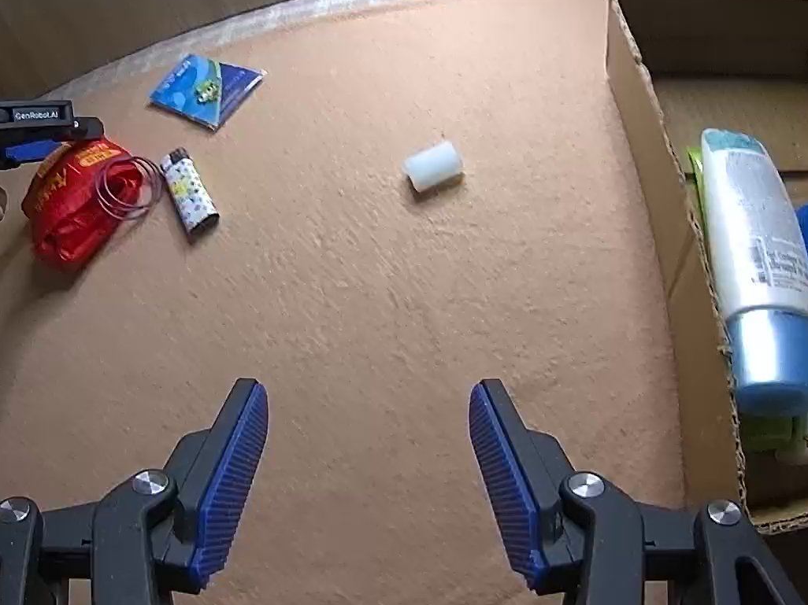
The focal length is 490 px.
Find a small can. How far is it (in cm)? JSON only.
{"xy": [195, 207], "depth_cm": 29.3}
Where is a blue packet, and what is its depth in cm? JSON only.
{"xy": [204, 90], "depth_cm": 35.6}
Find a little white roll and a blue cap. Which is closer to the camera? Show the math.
Little white roll: pixel (435, 164), depth ≈ 25.0 cm
Blue cap: pixel (777, 370), depth ≈ 11.4 cm
Compare the depths: 11.4 < 25.0
Closer to the camera: blue cap
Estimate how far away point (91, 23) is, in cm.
43.0
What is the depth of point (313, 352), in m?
0.237
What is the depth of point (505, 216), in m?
0.238
